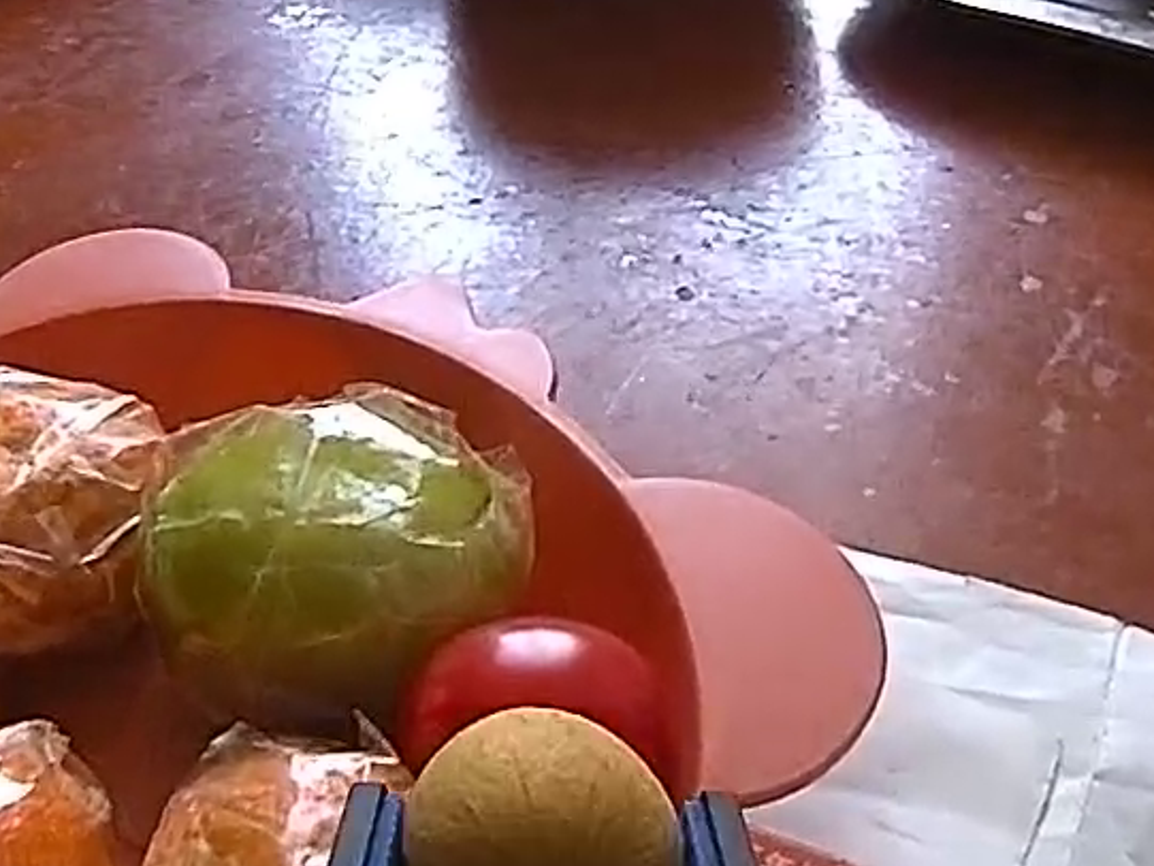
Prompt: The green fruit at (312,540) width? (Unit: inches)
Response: 1.8 in.

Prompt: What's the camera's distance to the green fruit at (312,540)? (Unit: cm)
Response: 15.1 cm.

